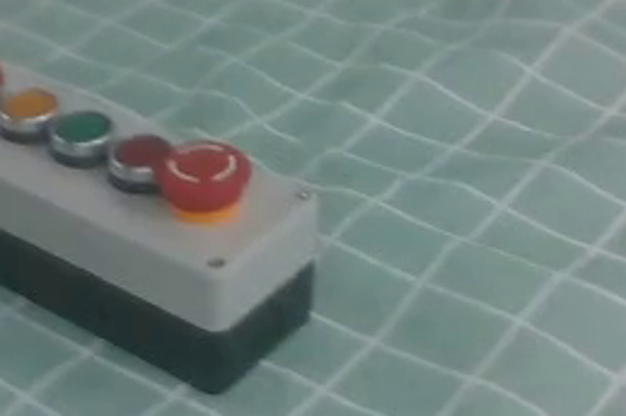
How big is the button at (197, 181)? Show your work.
Actual size ≈ 3.7 cm
Edge pixels: (158, 181), (250, 181)
Size in pixels = 250 − 158 = 92 px
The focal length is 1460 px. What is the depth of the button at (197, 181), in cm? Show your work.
Depth = focal length × actual size / size in pixels = 1460 × 3.7 / 92 = 58.7 cm
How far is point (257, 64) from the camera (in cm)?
82.4
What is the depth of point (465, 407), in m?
0.593
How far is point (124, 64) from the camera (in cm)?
83.0
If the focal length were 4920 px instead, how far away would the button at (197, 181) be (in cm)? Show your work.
Depth = focal length × actual size / size in pixels = 4920 × 3.7 / 92 = 197.9 cm
